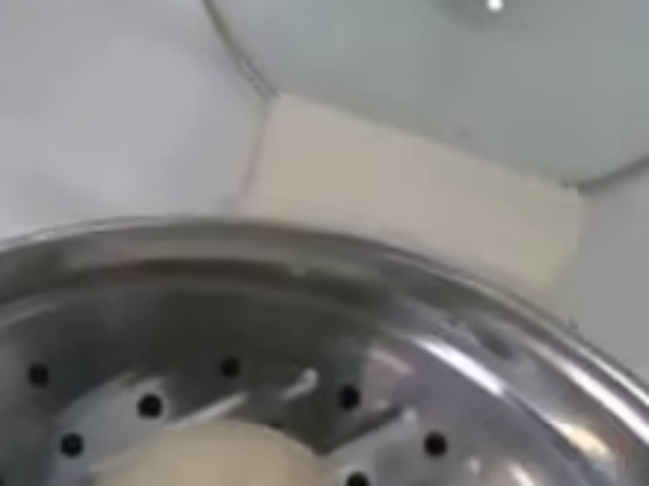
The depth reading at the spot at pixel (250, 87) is 44.9cm.
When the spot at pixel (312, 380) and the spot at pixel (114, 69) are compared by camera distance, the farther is the spot at pixel (114, 69).
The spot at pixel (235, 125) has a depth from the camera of 44.5cm.
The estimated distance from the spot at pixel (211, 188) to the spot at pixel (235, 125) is 3.0cm.
